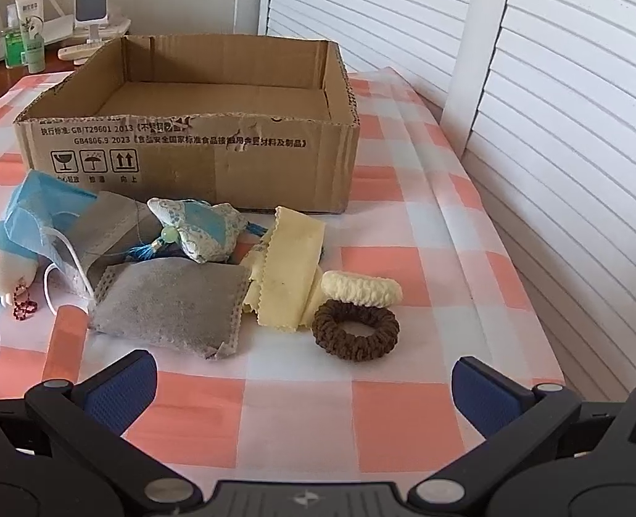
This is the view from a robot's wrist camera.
Taking 50cm as the threshold, is the spot at column 79, row 232 beyond it from the camera?
(a) Yes (b) No
b
Range to the spot at column 274, row 373?
(a) 102.3cm (b) 49.7cm (c) 24.2cm (d) 11.7cm
c
What distance is there between the spot at column 210, row 147 and the spot at column 79, row 232?
(a) 5.7cm (b) 10.5cm
b
How far is the spot at column 593, row 192 away from the spot at column 378, row 131?
(a) 22.7cm (b) 6.7cm (c) 42.0cm (d) 12.3cm
a
What's the distance to the spot at column 378, row 131 from the camera position?
(a) 46.8cm (b) 21.7cm
a
Estimate the camera's range to the spot at column 86, row 152.
(a) 29.5cm (b) 15.2cm
a
What's the range from the camera to the spot at column 110, row 266?
(a) 17.5cm (b) 26.6cm
b
